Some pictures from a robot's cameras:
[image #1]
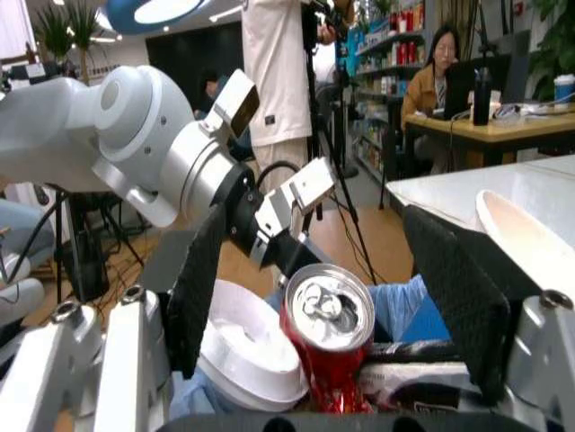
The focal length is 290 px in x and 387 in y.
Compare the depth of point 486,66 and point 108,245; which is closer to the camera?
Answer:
Point 486,66, by the look of it.
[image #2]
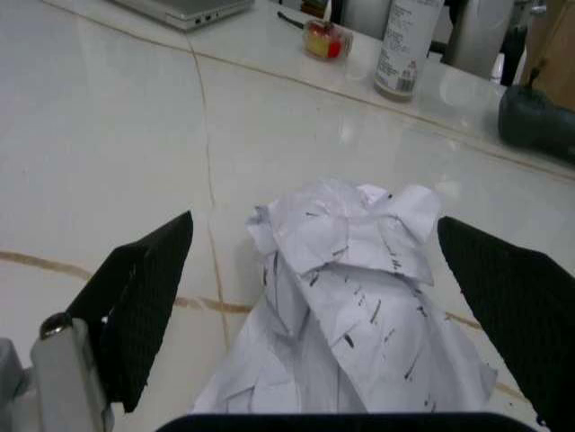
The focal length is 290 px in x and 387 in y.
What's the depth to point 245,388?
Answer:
That's 0.13 meters.
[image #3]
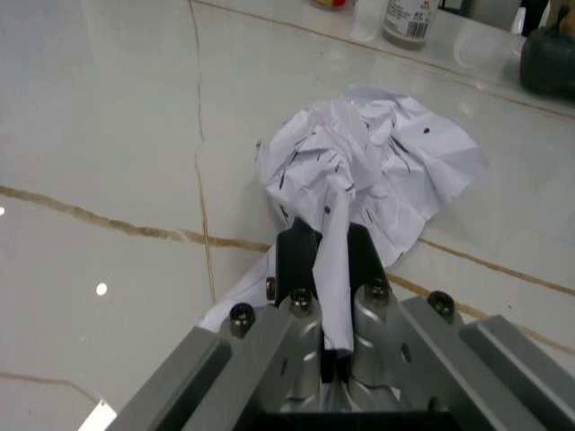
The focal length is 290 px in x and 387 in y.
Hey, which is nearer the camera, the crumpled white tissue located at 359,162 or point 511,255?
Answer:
Closer: the crumpled white tissue located at 359,162
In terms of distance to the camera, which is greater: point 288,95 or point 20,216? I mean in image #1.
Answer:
Probably point 20,216.
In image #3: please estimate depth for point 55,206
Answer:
0.15 meters.
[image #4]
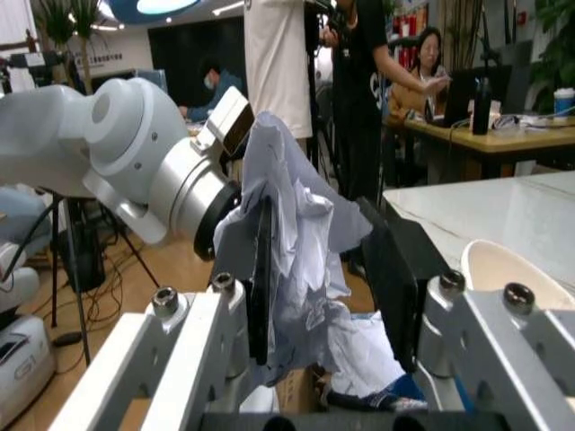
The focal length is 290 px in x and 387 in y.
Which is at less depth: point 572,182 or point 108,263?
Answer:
Point 572,182 is nearer.
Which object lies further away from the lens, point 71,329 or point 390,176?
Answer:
Point 390,176 is more distant.
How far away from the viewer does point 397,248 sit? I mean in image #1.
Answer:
2.17 meters, roughly.
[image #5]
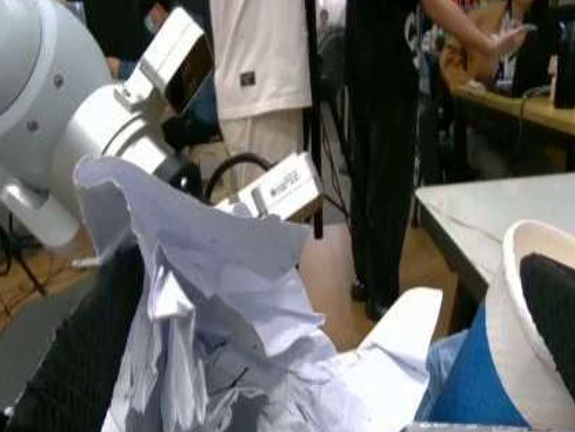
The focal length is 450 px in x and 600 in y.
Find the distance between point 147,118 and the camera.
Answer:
Maybe 0.28 meters.
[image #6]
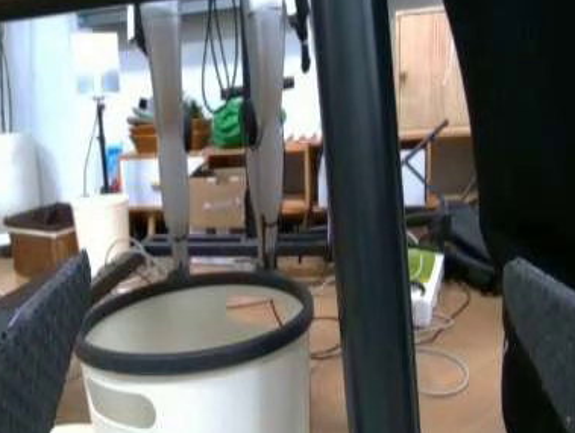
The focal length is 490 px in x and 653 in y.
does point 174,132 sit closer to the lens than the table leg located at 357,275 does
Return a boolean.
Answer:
false
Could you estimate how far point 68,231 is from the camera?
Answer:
I'd estimate 2.12 meters.
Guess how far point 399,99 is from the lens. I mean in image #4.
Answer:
About 2.24 meters from the camera.
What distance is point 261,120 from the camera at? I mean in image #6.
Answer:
Depth: 1.20 meters.
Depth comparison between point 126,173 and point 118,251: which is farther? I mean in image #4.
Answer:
Point 118,251 is further away.
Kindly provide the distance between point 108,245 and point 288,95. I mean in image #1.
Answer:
approx 2.29 meters
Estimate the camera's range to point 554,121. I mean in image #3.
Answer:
Looks like 0.28 meters.
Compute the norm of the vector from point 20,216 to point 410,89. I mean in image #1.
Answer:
The distance is about 2.89 meters.
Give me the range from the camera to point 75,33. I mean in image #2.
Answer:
0.36 meters, roughly.
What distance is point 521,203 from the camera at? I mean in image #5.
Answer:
0.77 meters, roughly.
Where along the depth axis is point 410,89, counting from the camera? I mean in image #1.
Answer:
About 2.20 meters.
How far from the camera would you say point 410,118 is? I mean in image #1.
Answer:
Roughly 2.06 meters.
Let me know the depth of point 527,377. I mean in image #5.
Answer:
The camera is 0.13 meters from point 527,377.
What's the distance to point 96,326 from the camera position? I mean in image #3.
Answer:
I'd say 0.12 meters.
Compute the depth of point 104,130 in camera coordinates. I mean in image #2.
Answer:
About 0.24 meters.
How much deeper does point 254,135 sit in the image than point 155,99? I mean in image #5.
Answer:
1.00 meters more distance.
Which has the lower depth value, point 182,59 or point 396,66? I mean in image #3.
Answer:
Point 182,59 is the nearer one.
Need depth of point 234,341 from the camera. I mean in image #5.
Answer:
Estimated at 0.14 meters.
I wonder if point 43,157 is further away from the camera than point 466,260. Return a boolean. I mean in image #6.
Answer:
true
